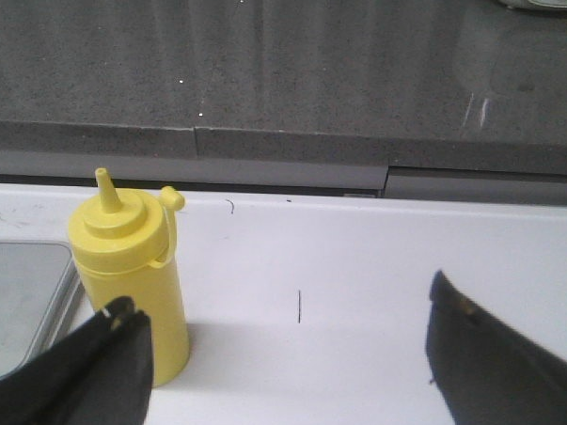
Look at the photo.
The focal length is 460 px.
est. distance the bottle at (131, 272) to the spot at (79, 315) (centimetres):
18.0
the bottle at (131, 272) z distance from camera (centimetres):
28.5
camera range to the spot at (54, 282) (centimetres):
40.9
